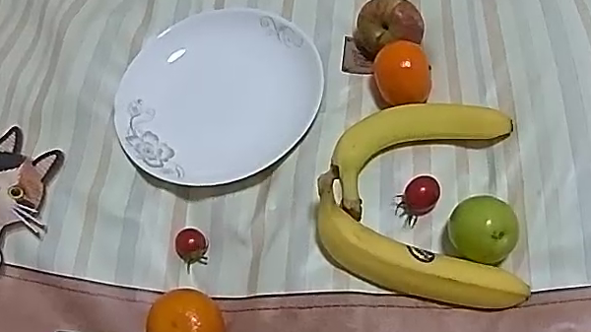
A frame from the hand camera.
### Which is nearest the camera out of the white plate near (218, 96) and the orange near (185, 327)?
orange

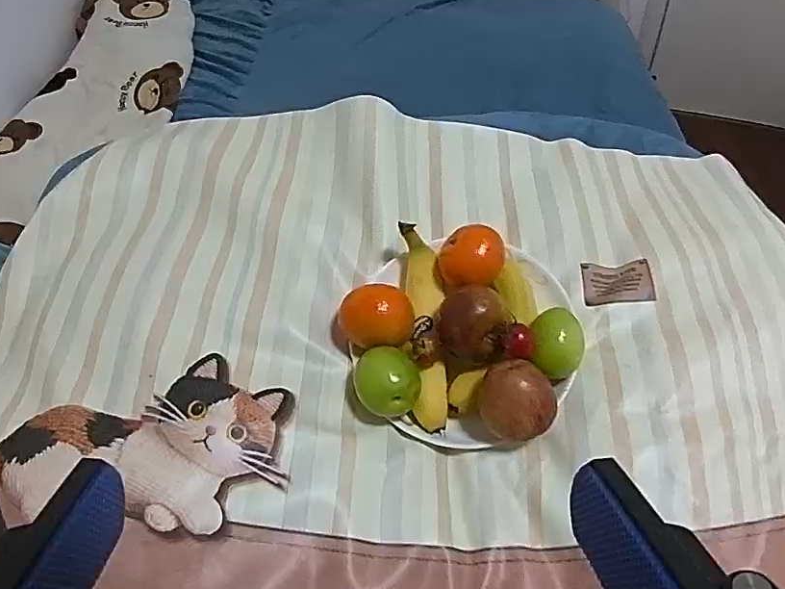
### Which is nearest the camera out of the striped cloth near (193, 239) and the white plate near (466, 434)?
white plate

